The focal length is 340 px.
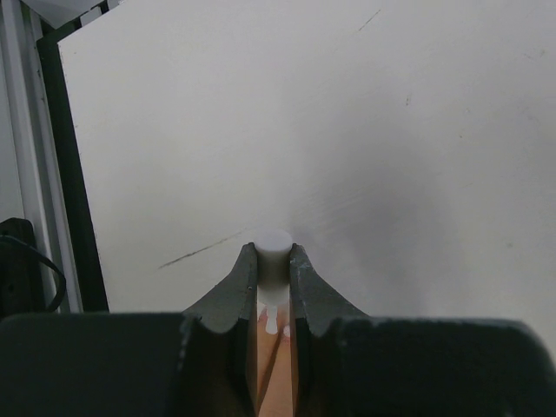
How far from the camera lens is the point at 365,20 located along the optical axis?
217mm

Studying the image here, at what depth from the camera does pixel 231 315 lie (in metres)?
0.08

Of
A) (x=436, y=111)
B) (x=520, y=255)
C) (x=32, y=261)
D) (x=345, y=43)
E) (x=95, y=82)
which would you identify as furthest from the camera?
(x=95, y=82)

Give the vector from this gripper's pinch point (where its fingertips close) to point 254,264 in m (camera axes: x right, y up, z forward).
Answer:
(-0.007, -0.001, -0.029)

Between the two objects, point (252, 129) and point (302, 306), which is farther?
point (252, 129)

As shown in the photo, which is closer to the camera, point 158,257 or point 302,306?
point 302,306

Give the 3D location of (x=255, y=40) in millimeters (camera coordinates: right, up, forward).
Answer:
(-16, 124, 242)

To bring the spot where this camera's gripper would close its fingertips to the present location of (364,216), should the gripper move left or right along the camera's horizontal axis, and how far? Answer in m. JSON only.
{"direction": "right", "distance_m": 0.049}

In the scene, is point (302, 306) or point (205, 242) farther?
point (205, 242)

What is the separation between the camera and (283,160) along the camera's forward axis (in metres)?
0.21

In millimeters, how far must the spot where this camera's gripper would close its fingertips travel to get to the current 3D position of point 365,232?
63

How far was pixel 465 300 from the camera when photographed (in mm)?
165

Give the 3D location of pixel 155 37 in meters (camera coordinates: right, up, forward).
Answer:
(-0.101, 0.145, 0.278)

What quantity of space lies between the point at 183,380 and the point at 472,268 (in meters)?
0.17

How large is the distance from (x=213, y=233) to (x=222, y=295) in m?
0.13

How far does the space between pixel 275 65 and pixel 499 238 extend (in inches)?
6.74

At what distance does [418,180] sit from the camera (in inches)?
7.26

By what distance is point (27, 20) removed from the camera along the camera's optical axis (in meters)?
0.31

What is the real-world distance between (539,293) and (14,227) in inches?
12.97

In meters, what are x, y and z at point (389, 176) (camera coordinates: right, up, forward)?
(0.062, 0.021, 0.190)

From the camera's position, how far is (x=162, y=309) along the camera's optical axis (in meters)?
0.22

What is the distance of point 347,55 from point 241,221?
12.5cm

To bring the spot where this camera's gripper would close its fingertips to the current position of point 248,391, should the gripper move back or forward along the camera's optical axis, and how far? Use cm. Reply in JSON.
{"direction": "back", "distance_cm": 6.8}

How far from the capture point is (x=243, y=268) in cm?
11.4

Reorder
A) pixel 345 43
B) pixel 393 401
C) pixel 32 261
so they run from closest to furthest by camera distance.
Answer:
pixel 393 401, pixel 345 43, pixel 32 261

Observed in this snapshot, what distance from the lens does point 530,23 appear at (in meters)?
0.18
